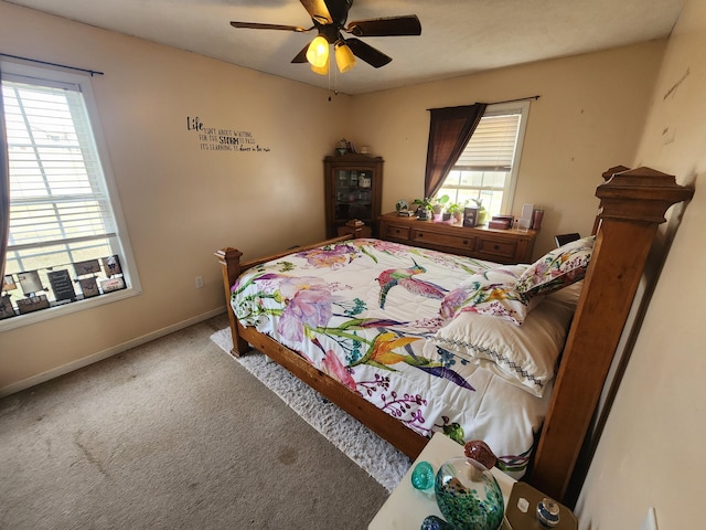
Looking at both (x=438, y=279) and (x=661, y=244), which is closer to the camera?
(x=661, y=244)

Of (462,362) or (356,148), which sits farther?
(356,148)

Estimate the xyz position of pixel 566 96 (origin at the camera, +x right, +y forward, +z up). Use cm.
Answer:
(193, 257, 152)

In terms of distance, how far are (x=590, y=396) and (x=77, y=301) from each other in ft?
10.4

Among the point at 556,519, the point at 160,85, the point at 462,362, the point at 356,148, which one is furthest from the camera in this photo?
the point at 356,148

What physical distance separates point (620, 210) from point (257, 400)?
2.09 meters

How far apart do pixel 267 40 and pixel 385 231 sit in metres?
2.25

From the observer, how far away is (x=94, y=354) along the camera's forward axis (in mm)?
2324

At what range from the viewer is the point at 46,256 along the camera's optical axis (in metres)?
2.05

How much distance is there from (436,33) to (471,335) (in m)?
2.19

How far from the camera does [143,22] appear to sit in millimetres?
1968

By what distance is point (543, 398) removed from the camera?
107 cm

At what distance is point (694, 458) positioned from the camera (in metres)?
0.41

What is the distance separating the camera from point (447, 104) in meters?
3.18

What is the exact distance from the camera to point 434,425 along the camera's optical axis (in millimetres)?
1232

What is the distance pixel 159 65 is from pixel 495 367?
320 centimetres

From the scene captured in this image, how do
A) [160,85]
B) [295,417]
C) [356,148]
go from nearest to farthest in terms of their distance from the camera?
1. [295,417]
2. [160,85]
3. [356,148]

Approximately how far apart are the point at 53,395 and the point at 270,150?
278 cm

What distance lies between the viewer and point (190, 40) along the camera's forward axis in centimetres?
224

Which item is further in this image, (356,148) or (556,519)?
(356,148)

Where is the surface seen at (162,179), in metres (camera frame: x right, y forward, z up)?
(-1.67, 2.50, 0.75)

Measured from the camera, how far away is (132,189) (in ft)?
7.69

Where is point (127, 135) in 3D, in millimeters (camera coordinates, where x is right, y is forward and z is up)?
(-1787, 2248, 1026)
